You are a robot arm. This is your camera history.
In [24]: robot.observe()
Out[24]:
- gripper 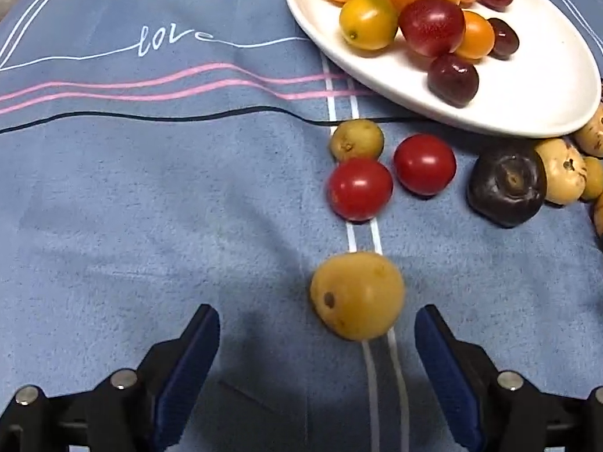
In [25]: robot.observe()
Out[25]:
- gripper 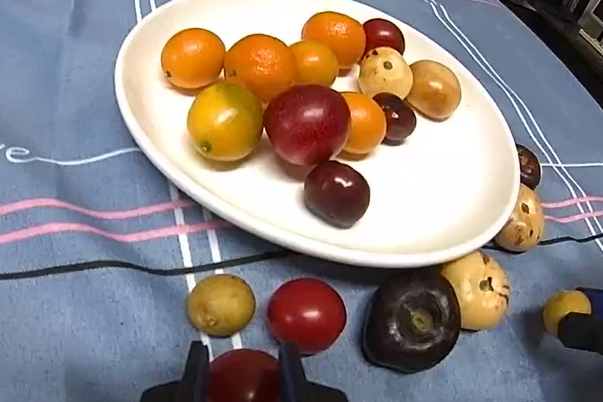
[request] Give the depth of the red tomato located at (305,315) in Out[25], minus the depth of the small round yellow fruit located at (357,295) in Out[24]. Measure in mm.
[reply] 33 millimetres.
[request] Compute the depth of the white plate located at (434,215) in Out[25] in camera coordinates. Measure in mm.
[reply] About 220 millimetres.
